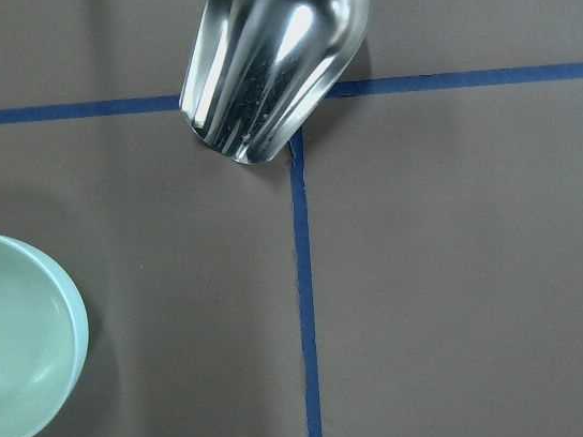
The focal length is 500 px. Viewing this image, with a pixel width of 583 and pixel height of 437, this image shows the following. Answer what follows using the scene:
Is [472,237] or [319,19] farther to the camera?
[472,237]

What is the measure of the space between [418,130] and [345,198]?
0.220ft

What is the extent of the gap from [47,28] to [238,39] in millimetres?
141

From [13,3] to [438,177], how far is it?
1.041 feet

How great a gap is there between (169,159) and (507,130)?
0.229m

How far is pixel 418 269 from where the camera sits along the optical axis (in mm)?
336

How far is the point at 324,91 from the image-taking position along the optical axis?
302mm

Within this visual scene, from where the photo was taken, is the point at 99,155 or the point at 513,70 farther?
the point at 99,155

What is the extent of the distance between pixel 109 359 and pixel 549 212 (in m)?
0.320

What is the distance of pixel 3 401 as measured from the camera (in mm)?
344

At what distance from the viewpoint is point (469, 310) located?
33.5 cm

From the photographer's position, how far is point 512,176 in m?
0.329

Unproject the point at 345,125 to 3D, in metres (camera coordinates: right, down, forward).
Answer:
(0.037, -0.063, 0.335)

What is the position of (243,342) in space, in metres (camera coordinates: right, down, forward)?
(-0.033, 0.086, 0.347)

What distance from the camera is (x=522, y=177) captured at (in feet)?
1.079

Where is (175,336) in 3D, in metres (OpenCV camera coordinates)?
(-0.082, 0.083, 0.350)

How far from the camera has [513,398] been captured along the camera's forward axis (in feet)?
1.102

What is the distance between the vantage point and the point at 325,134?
13.25 inches

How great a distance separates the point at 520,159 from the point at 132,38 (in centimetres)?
27.6

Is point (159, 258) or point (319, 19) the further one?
point (159, 258)

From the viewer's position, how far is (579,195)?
32.7 centimetres
